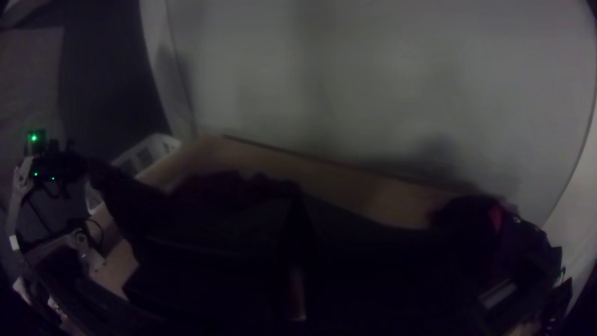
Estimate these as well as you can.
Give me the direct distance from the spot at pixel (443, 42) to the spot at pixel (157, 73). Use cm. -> 173.8 cm
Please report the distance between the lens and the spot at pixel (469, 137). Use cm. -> 44.9 cm
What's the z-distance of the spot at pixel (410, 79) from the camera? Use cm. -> 48.4 cm
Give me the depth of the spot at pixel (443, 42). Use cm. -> 38.5 cm
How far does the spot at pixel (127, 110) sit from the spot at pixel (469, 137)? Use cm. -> 213.5 cm
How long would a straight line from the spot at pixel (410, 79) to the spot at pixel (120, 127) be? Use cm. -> 199.2 cm
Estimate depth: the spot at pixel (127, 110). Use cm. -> 135.9 cm
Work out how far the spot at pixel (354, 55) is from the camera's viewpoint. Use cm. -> 53.8 cm
